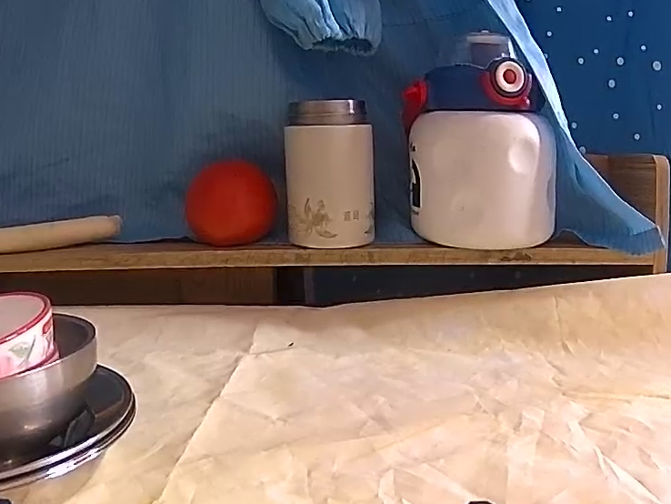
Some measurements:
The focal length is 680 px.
1. Quick one: the white bottle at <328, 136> wider than 0.029 m?
yes
2. In this gripper camera view, is the tomato at <232, 197> narrow enough to fit between fingers that open to 0.15 m?
yes
